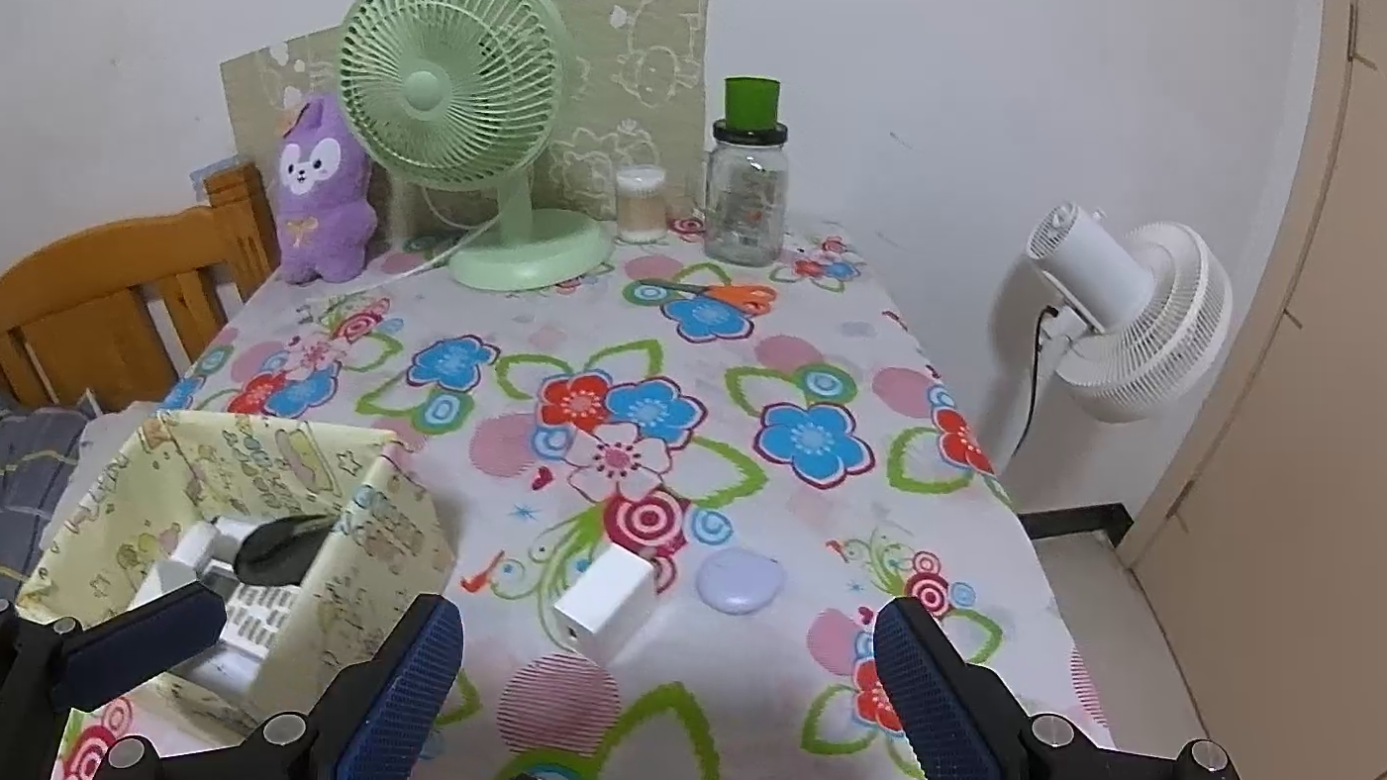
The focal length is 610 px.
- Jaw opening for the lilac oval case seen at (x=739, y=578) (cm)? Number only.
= 4.4
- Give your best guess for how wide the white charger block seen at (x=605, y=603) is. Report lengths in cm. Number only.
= 5.0
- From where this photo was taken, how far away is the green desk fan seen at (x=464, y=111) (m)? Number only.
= 0.409
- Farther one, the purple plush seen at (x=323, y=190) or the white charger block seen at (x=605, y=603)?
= purple plush
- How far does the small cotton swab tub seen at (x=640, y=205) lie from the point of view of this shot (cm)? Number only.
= 61.7
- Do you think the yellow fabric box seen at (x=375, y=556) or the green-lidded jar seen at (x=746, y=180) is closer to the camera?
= yellow fabric box
